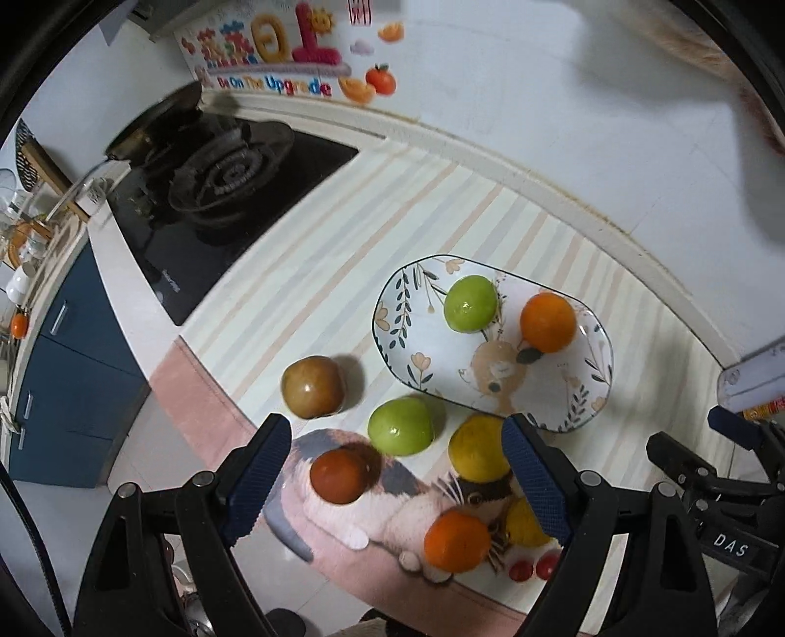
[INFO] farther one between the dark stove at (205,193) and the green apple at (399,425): The dark stove
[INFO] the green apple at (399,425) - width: 2.3 inches
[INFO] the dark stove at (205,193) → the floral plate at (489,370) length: 20.5 inches
